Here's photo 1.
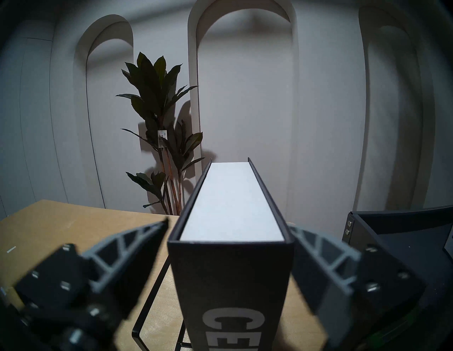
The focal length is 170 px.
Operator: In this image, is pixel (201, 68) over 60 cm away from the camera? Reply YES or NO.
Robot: YES
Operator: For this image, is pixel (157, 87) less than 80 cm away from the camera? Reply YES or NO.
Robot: NO
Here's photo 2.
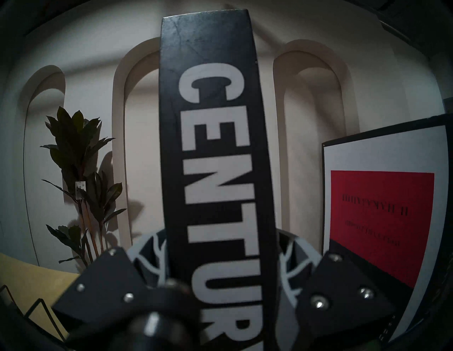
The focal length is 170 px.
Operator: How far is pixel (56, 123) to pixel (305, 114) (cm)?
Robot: 195
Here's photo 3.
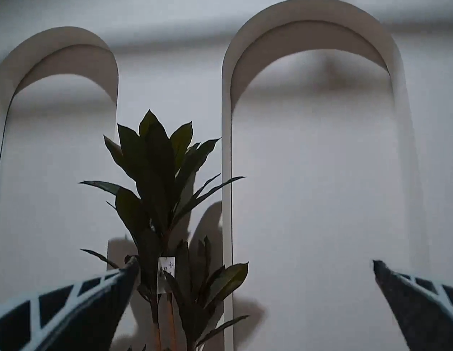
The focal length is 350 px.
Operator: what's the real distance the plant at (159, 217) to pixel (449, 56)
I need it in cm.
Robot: 139
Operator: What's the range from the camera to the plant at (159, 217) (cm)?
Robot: 125
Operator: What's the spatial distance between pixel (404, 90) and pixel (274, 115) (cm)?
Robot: 60
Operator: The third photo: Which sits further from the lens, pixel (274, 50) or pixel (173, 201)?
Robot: pixel (274, 50)
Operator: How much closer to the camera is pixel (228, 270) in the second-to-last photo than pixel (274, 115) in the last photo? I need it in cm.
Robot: 160
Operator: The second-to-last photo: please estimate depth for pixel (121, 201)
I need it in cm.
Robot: 138
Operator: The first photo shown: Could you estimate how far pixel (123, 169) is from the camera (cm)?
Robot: 179
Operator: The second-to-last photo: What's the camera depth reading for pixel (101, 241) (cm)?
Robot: 122
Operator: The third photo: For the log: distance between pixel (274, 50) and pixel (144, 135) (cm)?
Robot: 91
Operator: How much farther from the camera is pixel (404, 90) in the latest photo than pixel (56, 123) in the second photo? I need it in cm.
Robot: 53
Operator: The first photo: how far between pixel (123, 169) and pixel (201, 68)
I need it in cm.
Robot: 129
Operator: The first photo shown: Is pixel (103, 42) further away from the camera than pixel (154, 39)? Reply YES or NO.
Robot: YES
